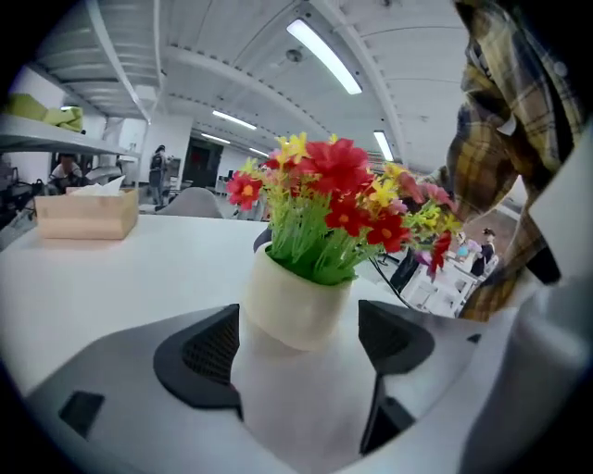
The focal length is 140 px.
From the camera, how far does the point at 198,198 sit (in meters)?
0.88

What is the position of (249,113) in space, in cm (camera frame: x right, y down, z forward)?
(-137.6, -342.9, 303.8)

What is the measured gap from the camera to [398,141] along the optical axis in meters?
2.21

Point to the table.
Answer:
[130, 268]

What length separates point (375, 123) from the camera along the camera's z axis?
2.23m

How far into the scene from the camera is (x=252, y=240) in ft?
1.18

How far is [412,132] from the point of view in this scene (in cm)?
193.8

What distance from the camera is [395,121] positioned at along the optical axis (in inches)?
68.51

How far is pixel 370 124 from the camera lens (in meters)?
2.33

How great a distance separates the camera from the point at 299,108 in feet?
8.28

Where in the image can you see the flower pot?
(295, 305)

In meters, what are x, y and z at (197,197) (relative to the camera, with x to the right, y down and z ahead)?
(-0.744, -0.283, 0.879)
